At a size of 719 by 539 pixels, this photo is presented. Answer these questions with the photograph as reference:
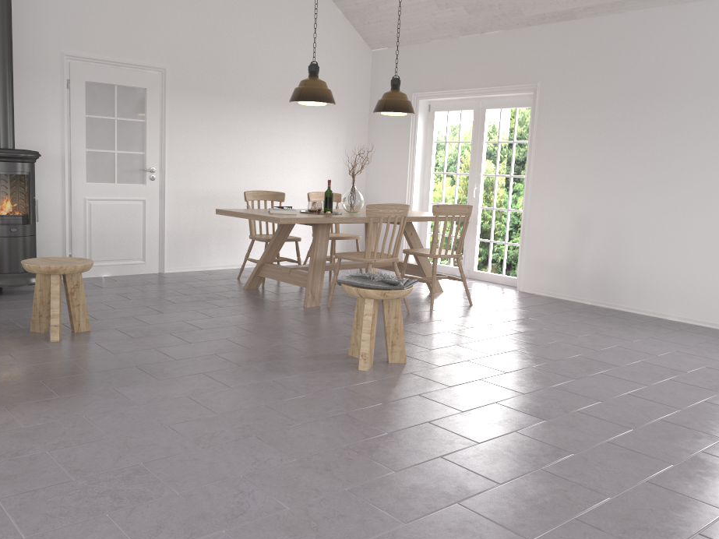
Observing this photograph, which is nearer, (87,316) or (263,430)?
(263,430)

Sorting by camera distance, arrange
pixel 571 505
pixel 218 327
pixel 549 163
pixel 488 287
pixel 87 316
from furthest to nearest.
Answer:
pixel 488 287, pixel 549 163, pixel 218 327, pixel 87 316, pixel 571 505

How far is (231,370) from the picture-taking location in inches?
152

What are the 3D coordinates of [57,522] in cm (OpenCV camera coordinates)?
(-95, 79, 215)

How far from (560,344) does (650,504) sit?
2430mm

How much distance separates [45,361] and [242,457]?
1746 mm

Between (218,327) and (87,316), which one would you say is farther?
(218,327)

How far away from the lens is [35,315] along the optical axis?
4.45m

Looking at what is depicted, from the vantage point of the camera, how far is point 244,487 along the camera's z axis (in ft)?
8.03

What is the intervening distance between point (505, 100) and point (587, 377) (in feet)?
13.5

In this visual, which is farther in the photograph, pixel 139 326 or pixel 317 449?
pixel 139 326

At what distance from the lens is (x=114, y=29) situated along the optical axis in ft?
21.3

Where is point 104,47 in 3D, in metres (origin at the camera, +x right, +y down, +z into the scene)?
(-2.39, -2.08, 6.45)

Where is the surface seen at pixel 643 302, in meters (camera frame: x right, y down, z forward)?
(2.52, 0.29, 6.18)

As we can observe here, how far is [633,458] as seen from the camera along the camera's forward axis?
9.56 ft

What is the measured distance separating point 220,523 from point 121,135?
5.32 meters

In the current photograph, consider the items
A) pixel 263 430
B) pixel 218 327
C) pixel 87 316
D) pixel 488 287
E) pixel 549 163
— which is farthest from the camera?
pixel 488 287

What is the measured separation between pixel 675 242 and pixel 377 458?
423 cm

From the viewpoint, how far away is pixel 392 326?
4.14 metres

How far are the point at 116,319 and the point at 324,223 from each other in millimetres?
1821

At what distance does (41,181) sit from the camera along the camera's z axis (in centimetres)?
624

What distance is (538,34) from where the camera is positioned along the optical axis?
6830 millimetres

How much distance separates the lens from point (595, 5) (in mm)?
6253
